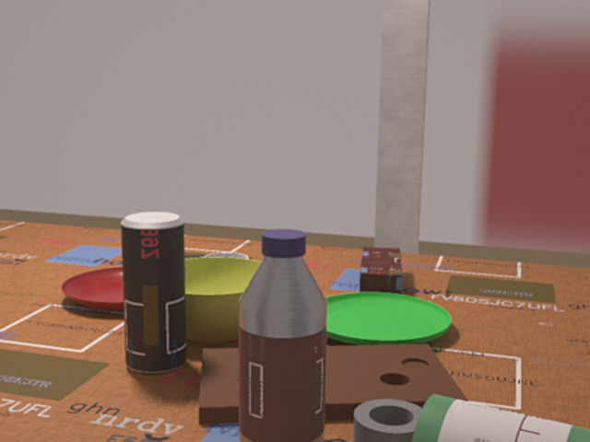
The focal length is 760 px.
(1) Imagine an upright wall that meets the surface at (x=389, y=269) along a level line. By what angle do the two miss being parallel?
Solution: Around 90°
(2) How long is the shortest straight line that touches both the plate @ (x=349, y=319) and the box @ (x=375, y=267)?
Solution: Around 1 centimetre
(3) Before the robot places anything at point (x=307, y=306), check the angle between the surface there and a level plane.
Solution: Around 61°
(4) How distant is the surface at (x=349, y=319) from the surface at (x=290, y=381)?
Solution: Around 30 centimetres
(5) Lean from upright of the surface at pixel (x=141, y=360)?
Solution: Around 0°
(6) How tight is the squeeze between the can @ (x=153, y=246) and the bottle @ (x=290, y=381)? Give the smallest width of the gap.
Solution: Around 12 centimetres
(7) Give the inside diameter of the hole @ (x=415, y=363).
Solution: Around 2 centimetres
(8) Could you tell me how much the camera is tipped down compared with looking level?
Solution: Around 12°
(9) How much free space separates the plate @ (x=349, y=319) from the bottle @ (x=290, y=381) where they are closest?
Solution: Around 16 centimetres
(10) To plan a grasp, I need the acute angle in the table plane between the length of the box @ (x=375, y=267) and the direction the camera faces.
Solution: Around 6°
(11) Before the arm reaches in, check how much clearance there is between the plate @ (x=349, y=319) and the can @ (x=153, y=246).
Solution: Around 13 centimetres
